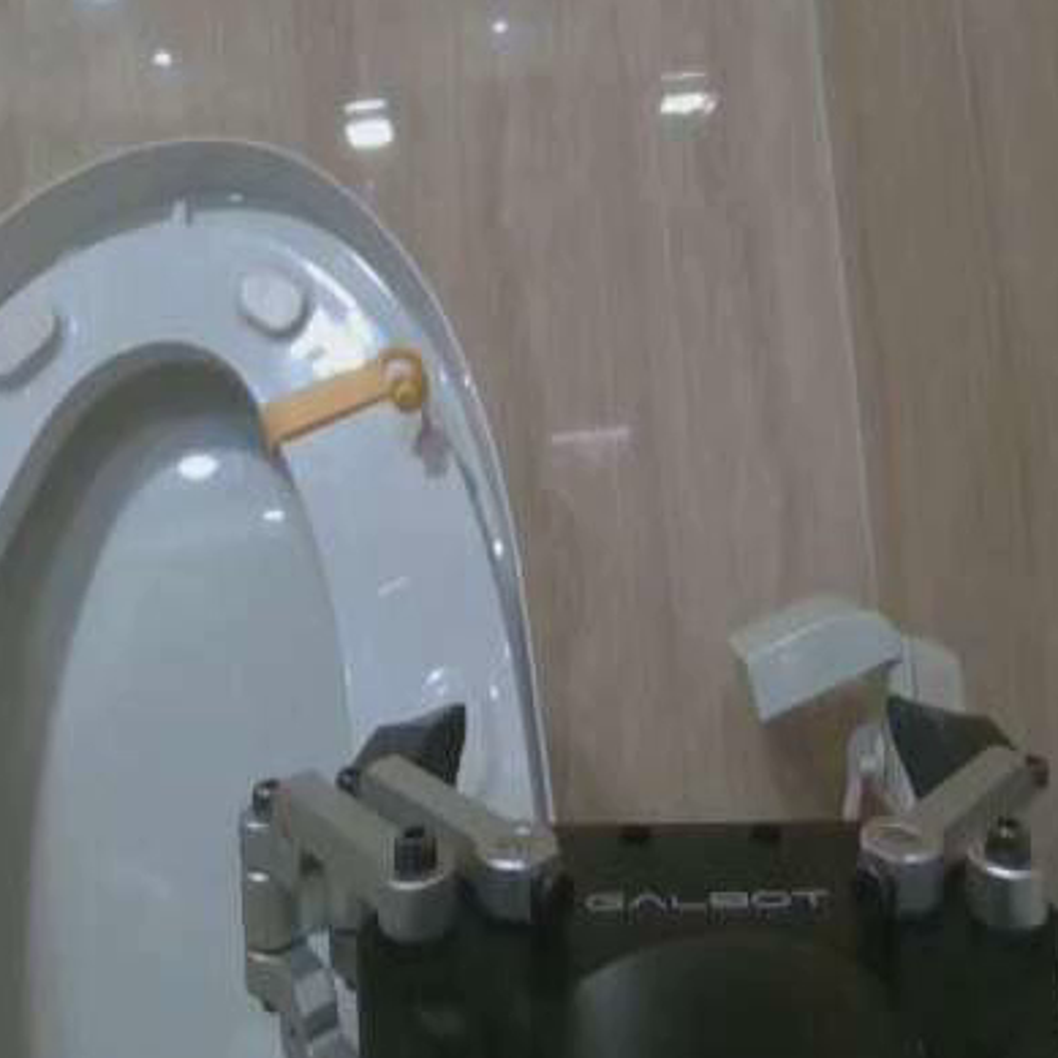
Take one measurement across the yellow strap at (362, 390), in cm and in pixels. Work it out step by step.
Physical span ≈ 8.5 cm
Endpoints: (262, 418), (425, 373)
Span in pixels = √((425 - 262)² + (418 - 373)²) = 169 px
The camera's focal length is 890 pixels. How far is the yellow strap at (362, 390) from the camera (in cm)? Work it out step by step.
Depth = focal length × physical span / span in pixels = 890 × 8.5 / 169 = 44.8 cm
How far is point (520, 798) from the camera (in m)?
0.364
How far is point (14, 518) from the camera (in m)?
0.441
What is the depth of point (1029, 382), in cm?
54.0
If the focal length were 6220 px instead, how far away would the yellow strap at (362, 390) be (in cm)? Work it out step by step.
Depth = focal length × physical span / span in pixels = 6220 × 8.5 / 169 = 312.8 cm
